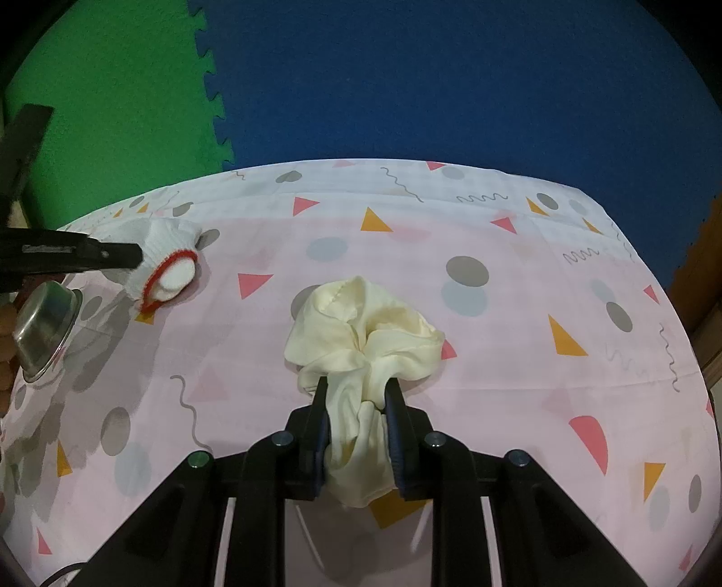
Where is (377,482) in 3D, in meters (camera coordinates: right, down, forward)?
(0.008, 0.060, 0.084)

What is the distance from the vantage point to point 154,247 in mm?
165

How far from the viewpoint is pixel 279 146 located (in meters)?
0.32

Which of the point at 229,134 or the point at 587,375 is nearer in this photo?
the point at 587,375

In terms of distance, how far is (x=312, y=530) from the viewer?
8.6cm

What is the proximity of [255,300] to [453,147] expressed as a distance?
0.30 m

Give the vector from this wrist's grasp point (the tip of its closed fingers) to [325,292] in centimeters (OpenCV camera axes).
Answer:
(-1.6, -4.5, 0.2)

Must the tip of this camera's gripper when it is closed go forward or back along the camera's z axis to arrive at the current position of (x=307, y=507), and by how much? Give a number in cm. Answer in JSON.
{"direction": "back", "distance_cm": 3.7}

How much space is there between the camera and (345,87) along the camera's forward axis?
0.829 ft

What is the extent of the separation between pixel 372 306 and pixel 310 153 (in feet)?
0.97

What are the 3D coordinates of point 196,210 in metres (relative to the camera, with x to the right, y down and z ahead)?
(-0.182, -0.116, 0.265)

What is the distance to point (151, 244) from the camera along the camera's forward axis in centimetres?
16.5

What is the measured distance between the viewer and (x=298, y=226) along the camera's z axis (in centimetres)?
22.1

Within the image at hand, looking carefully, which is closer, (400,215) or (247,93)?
(400,215)

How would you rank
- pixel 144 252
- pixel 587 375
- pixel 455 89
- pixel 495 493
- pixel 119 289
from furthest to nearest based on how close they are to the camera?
pixel 455 89
pixel 119 289
pixel 144 252
pixel 587 375
pixel 495 493

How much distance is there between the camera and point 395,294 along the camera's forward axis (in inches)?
6.57

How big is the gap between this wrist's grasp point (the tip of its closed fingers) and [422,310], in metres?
0.06

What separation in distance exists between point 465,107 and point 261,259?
0.30 meters

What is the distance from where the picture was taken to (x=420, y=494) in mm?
63

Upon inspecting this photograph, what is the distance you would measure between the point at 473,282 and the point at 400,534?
0.15 m

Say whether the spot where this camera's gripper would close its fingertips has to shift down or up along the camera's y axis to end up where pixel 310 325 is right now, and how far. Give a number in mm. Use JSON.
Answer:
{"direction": "up", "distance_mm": 30}

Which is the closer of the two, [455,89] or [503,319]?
[503,319]

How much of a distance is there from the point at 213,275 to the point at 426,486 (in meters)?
0.19

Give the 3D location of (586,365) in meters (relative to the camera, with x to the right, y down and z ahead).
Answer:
(0.141, 0.033, 0.124)

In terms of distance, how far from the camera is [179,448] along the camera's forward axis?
106 mm

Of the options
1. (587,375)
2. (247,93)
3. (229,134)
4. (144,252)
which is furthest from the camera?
(229,134)

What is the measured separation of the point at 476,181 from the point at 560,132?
170 millimetres
